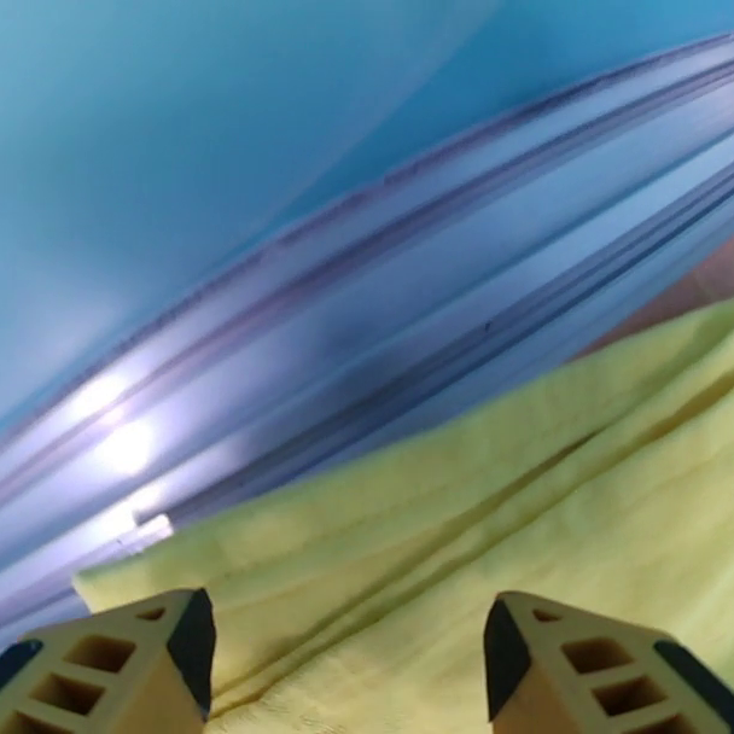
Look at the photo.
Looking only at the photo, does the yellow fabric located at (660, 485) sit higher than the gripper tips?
yes
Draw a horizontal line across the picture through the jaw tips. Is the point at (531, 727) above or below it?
below
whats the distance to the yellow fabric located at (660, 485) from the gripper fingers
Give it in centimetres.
8.0
